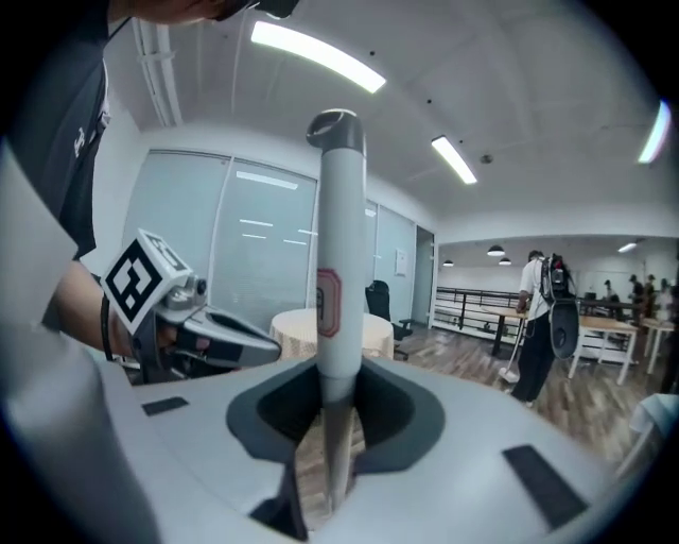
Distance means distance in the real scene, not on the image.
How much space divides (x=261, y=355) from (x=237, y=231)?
1.72m

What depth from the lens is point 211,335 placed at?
0.402ft

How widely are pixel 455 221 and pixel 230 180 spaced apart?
4174 millimetres

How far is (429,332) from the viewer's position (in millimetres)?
3154

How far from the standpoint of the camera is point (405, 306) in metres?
2.89

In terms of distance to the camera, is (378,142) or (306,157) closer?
(306,157)

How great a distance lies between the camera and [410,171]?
8.758ft

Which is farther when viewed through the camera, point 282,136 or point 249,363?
point 282,136

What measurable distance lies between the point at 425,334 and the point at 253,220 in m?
3.59

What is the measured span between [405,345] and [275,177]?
120.94 inches

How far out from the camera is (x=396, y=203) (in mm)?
2627

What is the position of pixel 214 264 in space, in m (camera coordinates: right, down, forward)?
(-1.265, -0.117, 1.340)

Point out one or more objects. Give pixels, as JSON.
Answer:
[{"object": "white broom handle", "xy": [341, 277]}]

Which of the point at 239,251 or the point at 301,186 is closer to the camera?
the point at 239,251

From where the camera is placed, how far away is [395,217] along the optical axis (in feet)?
8.59

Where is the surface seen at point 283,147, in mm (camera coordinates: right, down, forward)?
(-723, -1592, 1599)

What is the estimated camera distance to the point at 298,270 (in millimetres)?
1821

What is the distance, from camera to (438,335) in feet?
9.59
